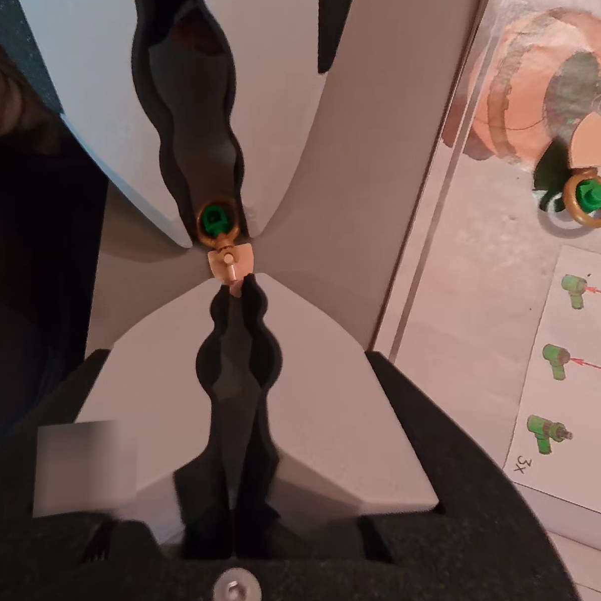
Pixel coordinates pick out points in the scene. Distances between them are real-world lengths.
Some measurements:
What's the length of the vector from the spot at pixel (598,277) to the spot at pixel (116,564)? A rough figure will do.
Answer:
They're about 16 centimeters apart.
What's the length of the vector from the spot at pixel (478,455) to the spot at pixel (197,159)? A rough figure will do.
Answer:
They're about 13 centimeters apart.
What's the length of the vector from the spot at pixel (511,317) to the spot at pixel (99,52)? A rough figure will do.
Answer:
They're about 14 centimeters apart.
